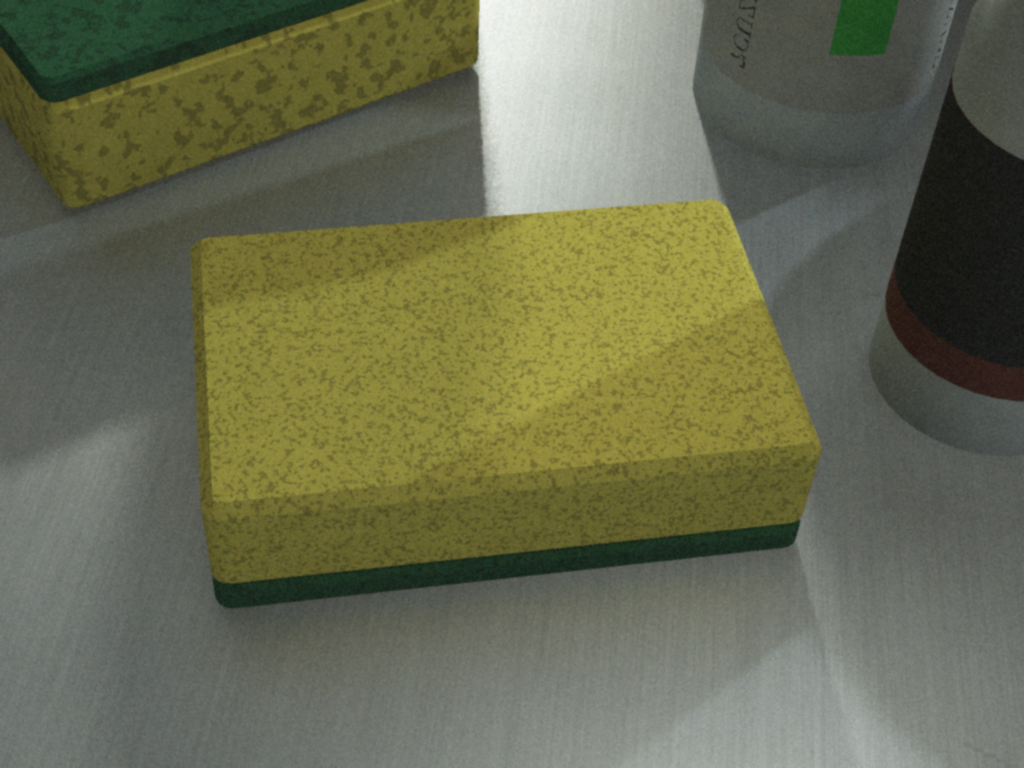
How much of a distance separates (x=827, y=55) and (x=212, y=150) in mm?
130

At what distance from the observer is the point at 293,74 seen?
0.330 meters

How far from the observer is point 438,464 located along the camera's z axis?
246 mm

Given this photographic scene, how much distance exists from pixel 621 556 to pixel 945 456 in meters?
0.067

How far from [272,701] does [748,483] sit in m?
0.084

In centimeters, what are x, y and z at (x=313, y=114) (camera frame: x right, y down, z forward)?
(-4.3, -5.9, 34.1)

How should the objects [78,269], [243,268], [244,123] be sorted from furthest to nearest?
[244,123] > [78,269] > [243,268]

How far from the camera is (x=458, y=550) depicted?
0.254 meters

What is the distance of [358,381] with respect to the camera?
257 millimetres

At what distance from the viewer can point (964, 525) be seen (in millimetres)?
276

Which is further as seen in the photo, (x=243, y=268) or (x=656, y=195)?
(x=656, y=195)

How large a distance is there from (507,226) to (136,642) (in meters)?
0.098

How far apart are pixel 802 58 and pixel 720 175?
1.22 inches

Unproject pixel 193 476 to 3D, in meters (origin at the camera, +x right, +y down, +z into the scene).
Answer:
(-0.056, 0.016, 0.276)

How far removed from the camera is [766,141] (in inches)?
13.43

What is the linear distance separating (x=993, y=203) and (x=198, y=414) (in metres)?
0.133

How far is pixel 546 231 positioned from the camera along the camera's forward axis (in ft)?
0.934

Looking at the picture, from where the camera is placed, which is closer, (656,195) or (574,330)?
(574,330)

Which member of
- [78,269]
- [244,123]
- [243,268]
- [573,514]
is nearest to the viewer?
[573,514]

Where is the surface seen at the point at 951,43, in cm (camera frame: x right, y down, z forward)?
(10.6, -8.2, 37.8)

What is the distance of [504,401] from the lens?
0.839 feet

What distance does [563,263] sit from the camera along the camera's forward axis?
27.9 cm

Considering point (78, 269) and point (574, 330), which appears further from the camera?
point (78, 269)
